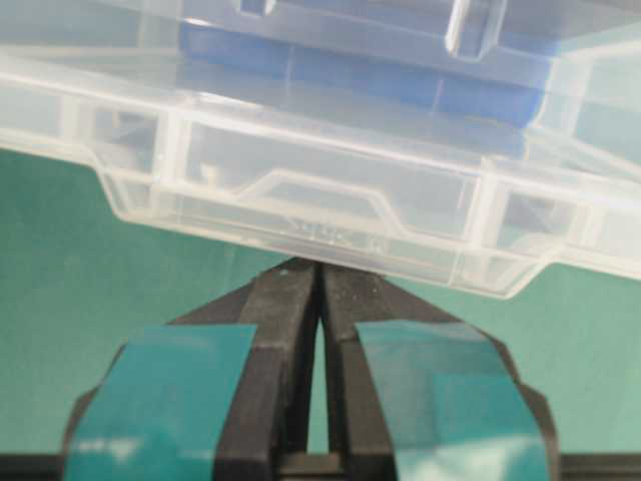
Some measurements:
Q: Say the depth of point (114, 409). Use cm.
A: ~7 centimetres
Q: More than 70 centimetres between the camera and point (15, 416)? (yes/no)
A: No
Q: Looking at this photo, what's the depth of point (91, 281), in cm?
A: ~31 centimetres
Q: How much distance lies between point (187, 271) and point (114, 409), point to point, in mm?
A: ~246 millimetres
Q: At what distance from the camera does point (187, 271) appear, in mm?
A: ~310 millimetres
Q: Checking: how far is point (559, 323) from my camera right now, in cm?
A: ~30 centimetres
